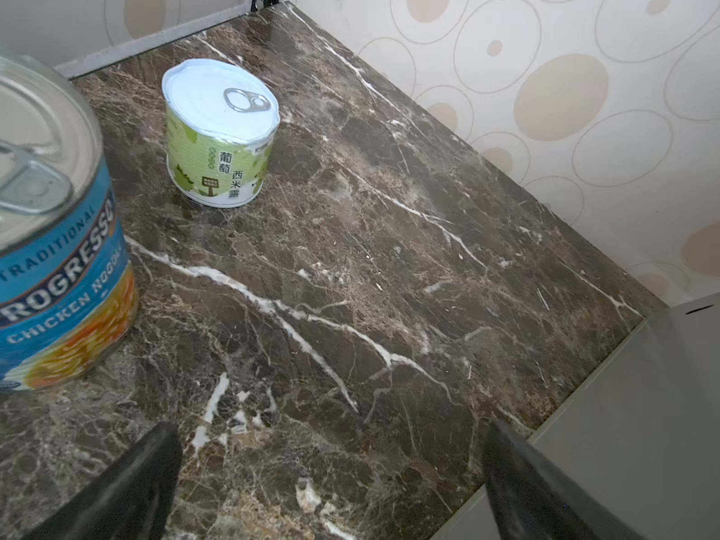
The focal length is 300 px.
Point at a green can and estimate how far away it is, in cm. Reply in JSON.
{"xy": [220, 132], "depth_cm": 18.9}
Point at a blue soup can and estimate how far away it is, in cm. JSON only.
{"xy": [5, 221], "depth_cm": 8.1}
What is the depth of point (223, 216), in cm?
23.5
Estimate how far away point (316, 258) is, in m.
0.25
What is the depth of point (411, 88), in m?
0.48
